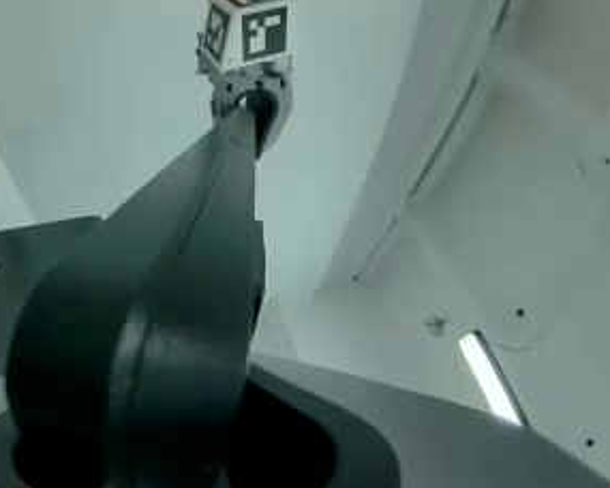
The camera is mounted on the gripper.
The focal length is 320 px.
- At what distance from the camera does the spot at pixel x=328, y=88 appear? Roughly is fine. Reply in plain English.
- Depth: 5 ft.
- For this image, determine the depth of the spot at pixel x=339, y=63. Roughly is fine. Reply in plain English.
- Close to 5 ft.
- the depth at the spot at pixel x=326, y=337? Roughly is fine. Reply in plain English.
- Somewhere near 11 ft.
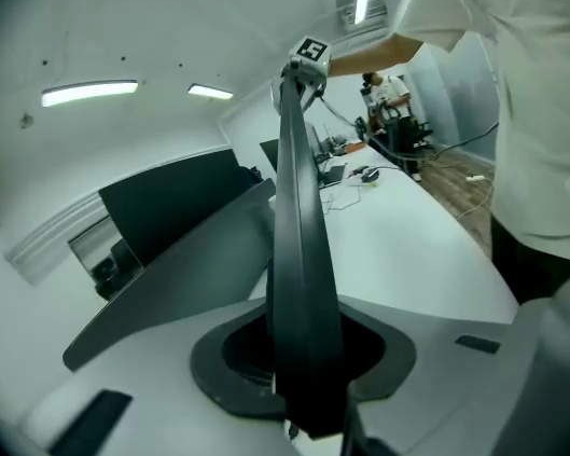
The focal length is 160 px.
- At what distance from the camera does the spot at pixel x=346, y=293 appear? Roughly is fine. Reply in plain English.
- Depth: 1 ft.
- For this image, determine the depth of the spot at pixel x=430, y=142. Roughly is fine. Reply in plain English.
- Close to 9 ft.
- the depth at the spot at pixel x=166, y=126? Roughly is fine. Reply in plain English.
- Somewhere near 9 ft.
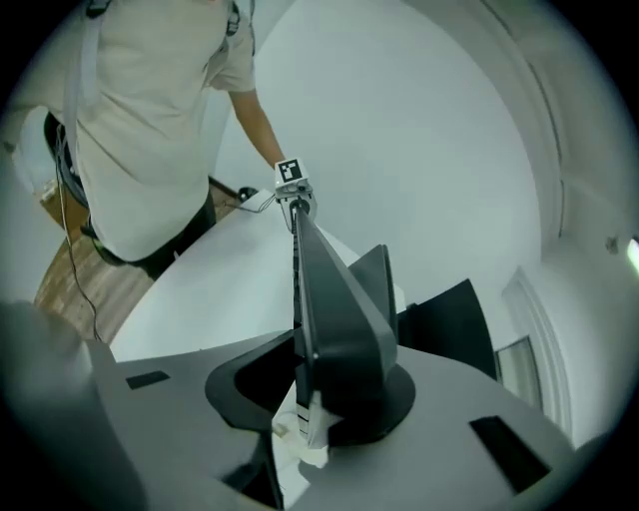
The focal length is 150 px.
- At what distance from the camera does the spot at pixel x=279, y=270 appear? Roughly is fine. Reply in plain English.
- Depth: 2 ft.
- For this image, determine the depth of the spot at pixel x=255, y=212. Roughly is fine. Reply in plain English.
- Close to 2 ft.
- the depth at the spot at pixel x=439, y=317? Roughly is fine. Reply in plain English.
- Somewhere near 1 ft.
